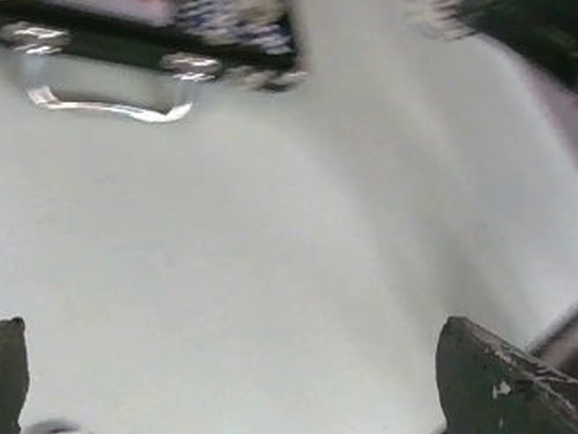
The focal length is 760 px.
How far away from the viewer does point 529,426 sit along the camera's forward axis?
10.4 centimetres

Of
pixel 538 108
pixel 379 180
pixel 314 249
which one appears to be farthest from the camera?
pixel 538 108

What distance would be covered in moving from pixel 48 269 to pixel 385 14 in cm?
41.1

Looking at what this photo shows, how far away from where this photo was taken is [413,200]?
0.621m

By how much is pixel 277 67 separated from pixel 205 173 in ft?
0.303

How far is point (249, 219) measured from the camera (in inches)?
20.28

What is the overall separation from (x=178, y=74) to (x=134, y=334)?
175 millimetres

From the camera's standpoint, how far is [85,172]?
1.491 ft

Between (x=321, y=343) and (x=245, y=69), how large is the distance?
19.2 cm

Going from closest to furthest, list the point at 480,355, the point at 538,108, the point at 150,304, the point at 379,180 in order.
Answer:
the point at 480,355, the point at 150,304, the point at 379,180, the point at 538,108

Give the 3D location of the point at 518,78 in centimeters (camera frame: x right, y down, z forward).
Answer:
(22.9, -13.9, 78.4)

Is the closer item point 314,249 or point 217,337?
point 217,337

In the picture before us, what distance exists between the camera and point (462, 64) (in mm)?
734

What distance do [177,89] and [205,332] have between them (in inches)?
6.71

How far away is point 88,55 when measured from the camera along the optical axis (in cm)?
46.9

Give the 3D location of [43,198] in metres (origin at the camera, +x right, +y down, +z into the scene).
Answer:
(-0.143, -0.011, 0.431)

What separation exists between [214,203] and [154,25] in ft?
0.394

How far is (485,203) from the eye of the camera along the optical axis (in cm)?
67.4

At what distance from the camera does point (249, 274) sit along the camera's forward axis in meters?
0.498

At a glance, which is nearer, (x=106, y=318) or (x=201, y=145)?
(x=106, y=318)

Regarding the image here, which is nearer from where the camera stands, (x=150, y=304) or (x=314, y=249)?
(x=150, y=304)

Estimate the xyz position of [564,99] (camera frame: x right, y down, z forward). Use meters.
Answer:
(0.290, -0.124, 0.826)

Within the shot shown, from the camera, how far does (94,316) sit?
42.3cm
